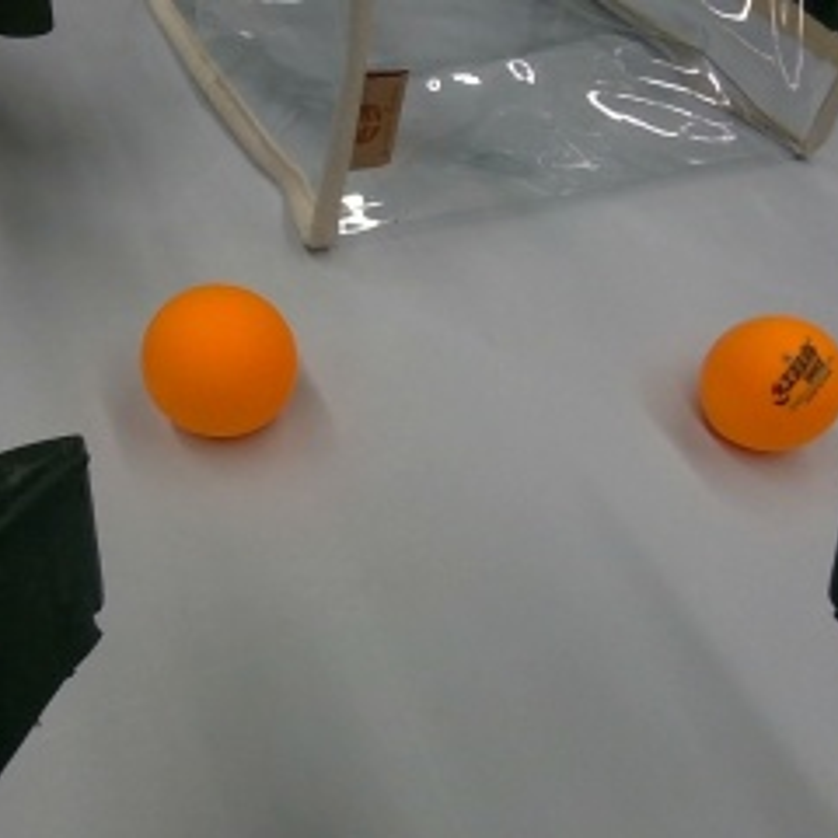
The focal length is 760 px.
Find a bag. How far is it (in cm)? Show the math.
Position in the image: (665, 99)
Edge pixels: (228, 123), (832, 123)
Span in pixels = 832 - 228 = 604 px
True span ~ 26.3 cm
Depth = focal length * true span / span in pixels = 760 * 26.3 / 604 = 33.1 cm
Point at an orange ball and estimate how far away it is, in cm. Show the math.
Position in the image: (218, 357)
Edge pixels: (144, 359), (295, 359)
Span in pixels = 295 - 144 = 151 px
True span ~ 3.7 cm
Depth = focal length * true span / span in pixels = 760 * 3.7 / 151 = 18.6 cm
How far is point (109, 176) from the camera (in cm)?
27.0
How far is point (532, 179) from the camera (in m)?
0.306
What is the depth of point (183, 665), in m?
0.168
